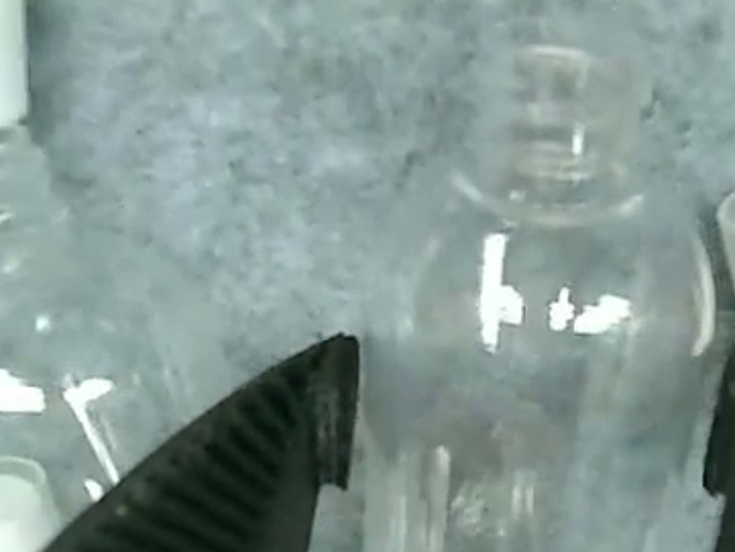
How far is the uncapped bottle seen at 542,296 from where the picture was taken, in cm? Approximately 13.3 cm
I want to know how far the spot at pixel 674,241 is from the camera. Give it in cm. Approximately 12.8 cm
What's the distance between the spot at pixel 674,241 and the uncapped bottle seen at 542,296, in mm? Approximately 20 mm
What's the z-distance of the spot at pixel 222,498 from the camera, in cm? Approximately 10.0 cm
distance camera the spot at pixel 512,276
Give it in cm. Approximately 13.2 cm
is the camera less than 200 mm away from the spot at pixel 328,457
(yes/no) Yes
